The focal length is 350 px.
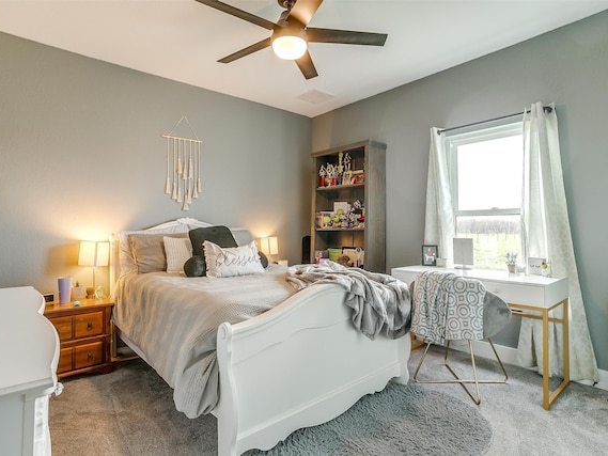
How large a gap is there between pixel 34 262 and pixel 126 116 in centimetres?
149

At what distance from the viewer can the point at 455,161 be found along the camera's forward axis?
3.27 m

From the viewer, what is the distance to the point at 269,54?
120 inches

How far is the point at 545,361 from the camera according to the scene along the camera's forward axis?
207 cm

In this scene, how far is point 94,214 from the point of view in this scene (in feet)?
10.4

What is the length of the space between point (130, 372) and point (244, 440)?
5.48 ft

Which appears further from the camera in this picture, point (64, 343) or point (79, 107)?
point (79, 107)

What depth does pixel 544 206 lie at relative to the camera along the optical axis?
2536mm

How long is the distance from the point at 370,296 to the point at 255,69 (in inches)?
97.4

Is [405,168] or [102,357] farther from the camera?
[405,168]

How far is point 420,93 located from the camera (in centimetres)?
348

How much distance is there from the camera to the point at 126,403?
225 cm

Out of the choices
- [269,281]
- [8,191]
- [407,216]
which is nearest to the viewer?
[269,281]

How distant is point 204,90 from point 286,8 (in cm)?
198

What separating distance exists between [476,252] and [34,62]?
13.4 feet

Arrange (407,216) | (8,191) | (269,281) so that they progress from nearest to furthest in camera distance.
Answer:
(269,281) < (8,191) < (407,216)

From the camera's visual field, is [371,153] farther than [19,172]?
Yes

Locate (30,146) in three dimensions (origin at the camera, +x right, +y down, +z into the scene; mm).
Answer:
(-2212, -658, 2907)

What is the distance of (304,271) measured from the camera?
93.8 inches

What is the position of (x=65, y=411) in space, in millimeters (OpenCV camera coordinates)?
(-1429, 1106, 2148)

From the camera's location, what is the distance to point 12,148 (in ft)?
9.29

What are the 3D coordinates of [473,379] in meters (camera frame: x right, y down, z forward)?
(1.23, 1.10, 2.46)

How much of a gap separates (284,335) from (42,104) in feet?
9.46
